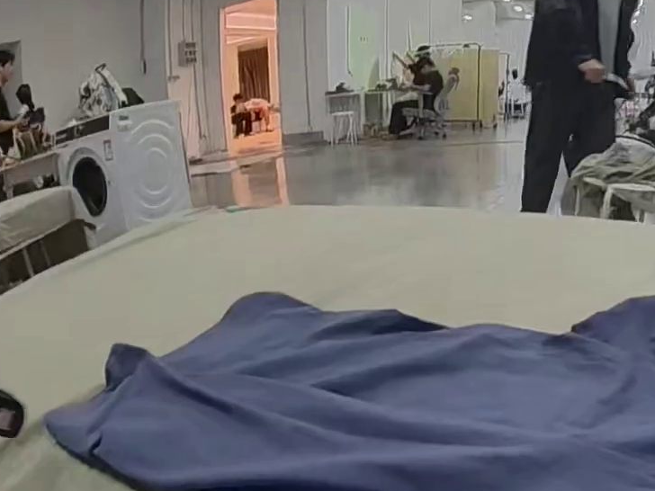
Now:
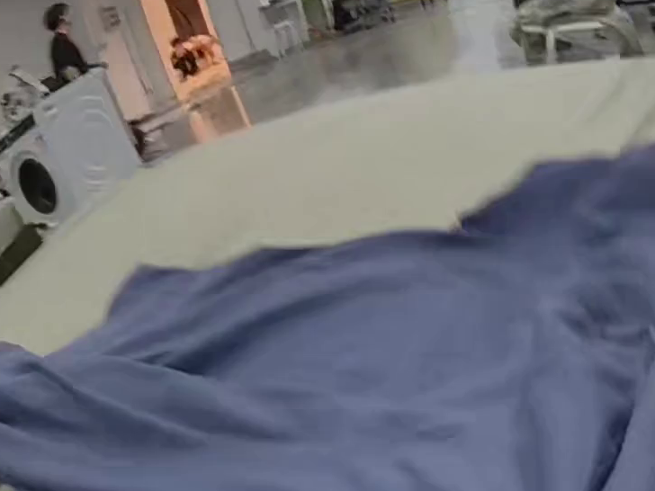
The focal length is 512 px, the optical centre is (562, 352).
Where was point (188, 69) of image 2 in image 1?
[243, 128]
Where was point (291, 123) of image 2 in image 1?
[380, 213]
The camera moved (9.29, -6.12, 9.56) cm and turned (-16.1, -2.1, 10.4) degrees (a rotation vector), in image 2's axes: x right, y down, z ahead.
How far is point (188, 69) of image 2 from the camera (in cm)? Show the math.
Match in image 1: (243, 128)
Lens distortion: too large to triangulate
Depth by eye ≈ 550.7 cm
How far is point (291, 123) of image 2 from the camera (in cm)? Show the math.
Match in image 1: (380, 213)
Lens distortion: too large to triangulate
Depth by eye ≈ 83.8 cm
